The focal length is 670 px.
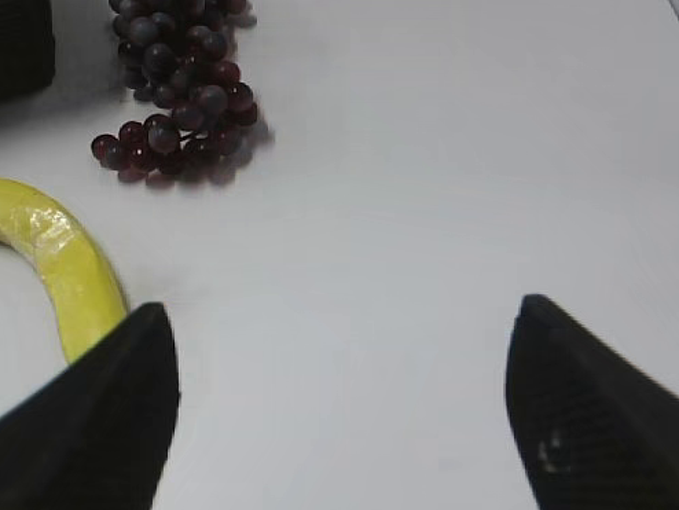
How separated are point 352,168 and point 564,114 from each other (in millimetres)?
150

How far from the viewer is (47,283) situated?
35.4 cm

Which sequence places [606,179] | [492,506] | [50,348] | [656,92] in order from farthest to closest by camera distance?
[656,92], [606,179], [50,348], [492,506]

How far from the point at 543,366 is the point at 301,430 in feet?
0.815

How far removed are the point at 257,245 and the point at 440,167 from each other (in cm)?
12.7

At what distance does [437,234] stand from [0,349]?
24.6 centimetres

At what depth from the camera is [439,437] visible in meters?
0.334

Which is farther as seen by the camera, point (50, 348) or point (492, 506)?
point (50, 348)

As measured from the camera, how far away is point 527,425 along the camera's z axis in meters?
0.113

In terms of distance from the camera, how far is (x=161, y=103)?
432mm

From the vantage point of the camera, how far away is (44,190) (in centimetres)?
42.2

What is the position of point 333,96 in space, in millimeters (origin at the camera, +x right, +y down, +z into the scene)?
(-4, -110, 462)

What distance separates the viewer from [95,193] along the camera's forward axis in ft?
1.381

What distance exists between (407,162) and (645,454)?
364mm

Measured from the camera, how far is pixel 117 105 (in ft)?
1.515

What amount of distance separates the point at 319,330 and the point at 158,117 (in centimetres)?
16.2

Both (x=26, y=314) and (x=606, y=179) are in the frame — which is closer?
(x=26, y=314)

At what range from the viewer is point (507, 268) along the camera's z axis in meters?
0.385

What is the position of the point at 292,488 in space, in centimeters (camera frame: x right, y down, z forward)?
(-2.2, 10.9, 32.3)

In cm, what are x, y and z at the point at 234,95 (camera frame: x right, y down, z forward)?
(-6.5, -9.8, 41.1)

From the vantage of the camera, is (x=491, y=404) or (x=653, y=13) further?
(x=653, y=13)

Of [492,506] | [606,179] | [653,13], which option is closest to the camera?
[492,506]

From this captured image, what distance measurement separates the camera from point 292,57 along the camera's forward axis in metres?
0.485
